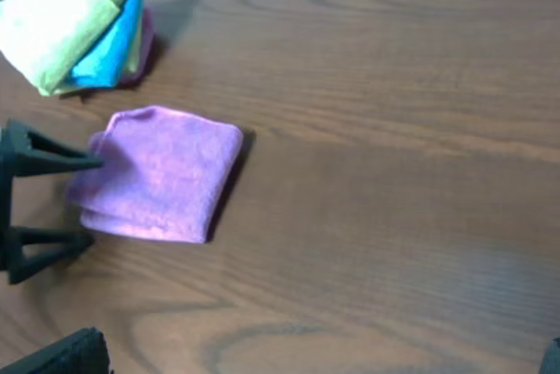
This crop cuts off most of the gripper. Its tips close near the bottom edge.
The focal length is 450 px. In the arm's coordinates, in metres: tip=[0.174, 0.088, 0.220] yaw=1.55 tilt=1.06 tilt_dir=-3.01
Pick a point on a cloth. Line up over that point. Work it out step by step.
Cloth: at (167, 151)
Going straight down, the gripper lands: below the picture
Gap right in the picture ≈ -0.210 m
Gap up in the picture ≈ 0.270 m
Picture right, in the arm's axes = (cos(yaw), sin(yaw)) = (cos(1.55), sin(1.55)) = (0.021, 1.000)
Picture up, in the arm's axes = (-sin(yaw), cos(yaw)) = (-1.000, 0.021)
Move = gap right × picture right + gap up × picture up = -0.210 × (0.021, 1.000) + 0.270 × (-1.000, 0.021) = (-0.274, -0.204) m
New position = tip + move = (0.174, 0.088) + (-0.274, -0.204) = (-0.100, -0.116) m
Length of the move = √((-0.274)² + (-0.204)²) = 0.342 m
Lined up before moving (within 0.02 m)? 0.342 ≥ 0.02, so no
